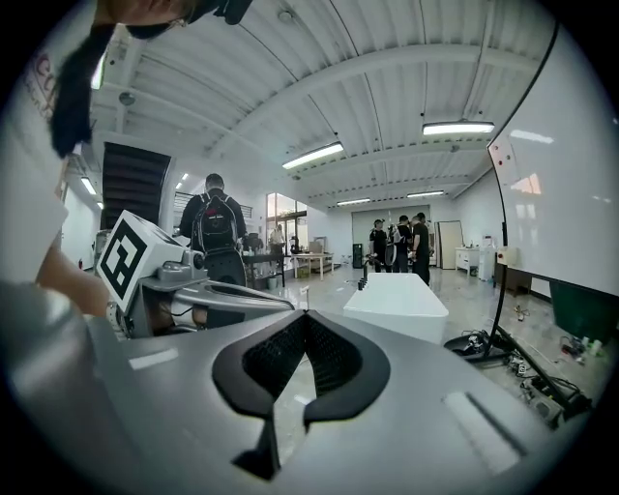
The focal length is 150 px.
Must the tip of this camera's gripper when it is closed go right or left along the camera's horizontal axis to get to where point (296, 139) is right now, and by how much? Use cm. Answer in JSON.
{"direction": "left", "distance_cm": 21.1}

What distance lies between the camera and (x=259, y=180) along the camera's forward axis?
3292 mm

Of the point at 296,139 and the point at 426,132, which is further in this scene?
the point at 296,139

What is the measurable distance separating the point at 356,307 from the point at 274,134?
2.569 metres

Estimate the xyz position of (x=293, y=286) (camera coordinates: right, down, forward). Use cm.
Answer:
(-38.7, 99.8, 341.8)

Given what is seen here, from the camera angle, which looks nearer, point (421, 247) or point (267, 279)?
point (421, 247)

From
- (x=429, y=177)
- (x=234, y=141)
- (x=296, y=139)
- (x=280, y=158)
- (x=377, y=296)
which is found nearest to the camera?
(x=377, y=296)

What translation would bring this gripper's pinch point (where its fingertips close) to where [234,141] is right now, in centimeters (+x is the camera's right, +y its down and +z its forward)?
(-109.0, -157.1, 161.8)

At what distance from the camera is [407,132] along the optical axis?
1.706 metres

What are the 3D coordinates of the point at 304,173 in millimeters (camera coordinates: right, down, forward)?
(-125, -1660, 3158)

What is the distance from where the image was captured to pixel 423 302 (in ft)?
2.857

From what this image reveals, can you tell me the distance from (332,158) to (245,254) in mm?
2638

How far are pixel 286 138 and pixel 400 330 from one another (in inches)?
110.41

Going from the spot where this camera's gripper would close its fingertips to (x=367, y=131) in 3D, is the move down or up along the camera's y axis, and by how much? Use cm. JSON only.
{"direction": "up", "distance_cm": 183.5}

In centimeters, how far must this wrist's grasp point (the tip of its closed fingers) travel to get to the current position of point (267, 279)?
329.6

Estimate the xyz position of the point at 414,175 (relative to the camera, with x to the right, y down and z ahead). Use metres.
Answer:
(2.717, -1.813, 3.083)

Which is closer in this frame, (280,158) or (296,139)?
(296,139)

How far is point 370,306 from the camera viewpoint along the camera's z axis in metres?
0.929

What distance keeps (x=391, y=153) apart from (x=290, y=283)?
3.642 meters

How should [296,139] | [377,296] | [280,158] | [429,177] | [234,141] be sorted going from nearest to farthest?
[377,296]
[234,141]
[296,139]
[280,158]
[429,177]

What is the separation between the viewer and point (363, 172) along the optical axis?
127.52 inches

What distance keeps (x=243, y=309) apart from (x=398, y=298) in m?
1.256

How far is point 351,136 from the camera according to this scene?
2.014m

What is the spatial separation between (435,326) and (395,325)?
0.250 m

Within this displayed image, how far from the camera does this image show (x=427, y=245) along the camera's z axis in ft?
7.286

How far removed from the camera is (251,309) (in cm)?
10.4

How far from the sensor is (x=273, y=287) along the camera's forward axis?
325.6cm
